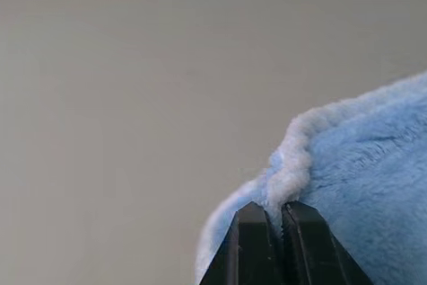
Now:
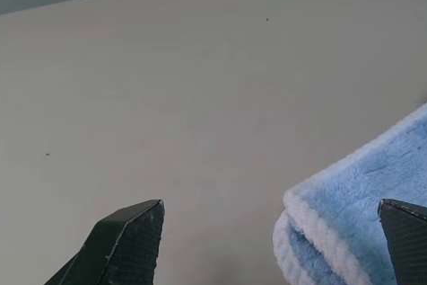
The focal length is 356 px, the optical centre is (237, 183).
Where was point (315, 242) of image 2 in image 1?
moved
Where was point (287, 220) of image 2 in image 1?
moved
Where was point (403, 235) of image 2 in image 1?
on the gripper
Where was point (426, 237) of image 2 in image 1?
on the gripper
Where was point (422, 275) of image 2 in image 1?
on the gripper
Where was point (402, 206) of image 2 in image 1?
on the gripper
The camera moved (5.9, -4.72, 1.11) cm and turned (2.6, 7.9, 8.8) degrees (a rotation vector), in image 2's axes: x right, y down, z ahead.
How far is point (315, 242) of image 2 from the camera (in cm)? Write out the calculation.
In image 1: it moved, so can't triangulate
Depth ≈ 14.2 cm
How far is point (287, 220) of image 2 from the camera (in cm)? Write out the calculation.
In image 1: it moved, so can't triangulate
Depth ≈ 15.7 cm
